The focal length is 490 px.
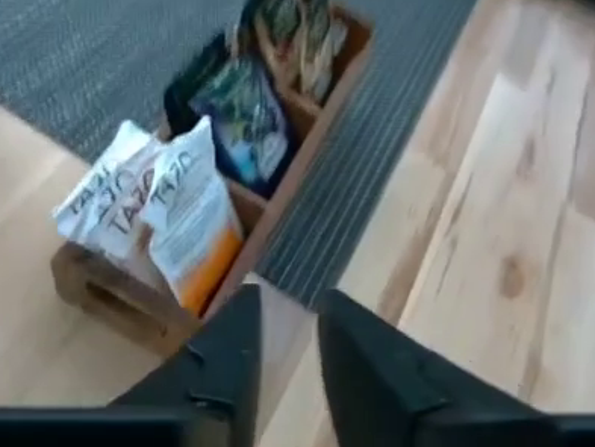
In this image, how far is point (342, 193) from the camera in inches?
13.28

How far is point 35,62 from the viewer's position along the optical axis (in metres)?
0.298

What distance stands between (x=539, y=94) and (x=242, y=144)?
1.074ft

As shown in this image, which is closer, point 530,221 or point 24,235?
point 24,235

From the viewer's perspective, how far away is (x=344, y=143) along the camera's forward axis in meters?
0.357

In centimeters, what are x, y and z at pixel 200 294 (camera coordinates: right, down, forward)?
(-4.6, 3.3, 22.6)

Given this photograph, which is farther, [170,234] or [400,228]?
[400,228]

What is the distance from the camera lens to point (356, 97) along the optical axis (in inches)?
15.05

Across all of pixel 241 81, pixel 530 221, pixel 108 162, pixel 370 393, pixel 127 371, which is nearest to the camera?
pixel 370 393

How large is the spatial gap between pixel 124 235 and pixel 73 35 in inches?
7.31

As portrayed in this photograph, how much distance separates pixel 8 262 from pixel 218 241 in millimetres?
111

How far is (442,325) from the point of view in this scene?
12.54 inches

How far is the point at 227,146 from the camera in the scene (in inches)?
10.11

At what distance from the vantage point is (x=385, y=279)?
0.319m

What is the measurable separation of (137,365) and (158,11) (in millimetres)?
254

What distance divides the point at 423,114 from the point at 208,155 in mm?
217

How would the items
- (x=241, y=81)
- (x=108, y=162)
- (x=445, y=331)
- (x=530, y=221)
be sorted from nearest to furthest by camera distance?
(x=108, y=162), (x=241, y=81), (x=445, y=331), (x=530, y=221)

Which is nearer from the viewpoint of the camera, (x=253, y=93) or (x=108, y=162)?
(x=108, y=162)

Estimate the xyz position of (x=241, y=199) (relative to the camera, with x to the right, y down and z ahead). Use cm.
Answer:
(-3.0, -1.3, 26.1)

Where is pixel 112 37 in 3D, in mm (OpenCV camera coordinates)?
(-128, -129, 328)

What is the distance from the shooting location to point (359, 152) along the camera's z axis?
35.9cm

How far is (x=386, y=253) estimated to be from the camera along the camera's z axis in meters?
0.328

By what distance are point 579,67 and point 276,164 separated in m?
0.384
